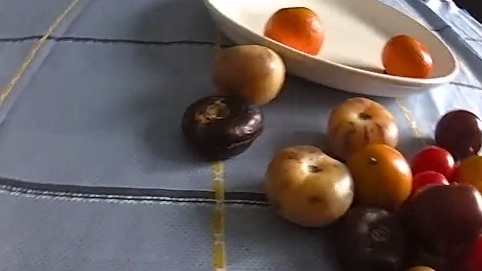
Q: Work out how far the plate seen at <242, 0> is from the camera's viewpoint.
A: 58 cm B: 36 cm
A: B
Q: How broad is the small tan round fruit seen at <253, 71>?
A: 5 cm B: 8 cm C: 1 cm D: 3 cm
A: A
Q: From this vantage point, how far off is the small tan round fruit seen at <253, 71>?
A: 42 cm B: 22 cm C: 81 cm
A: B
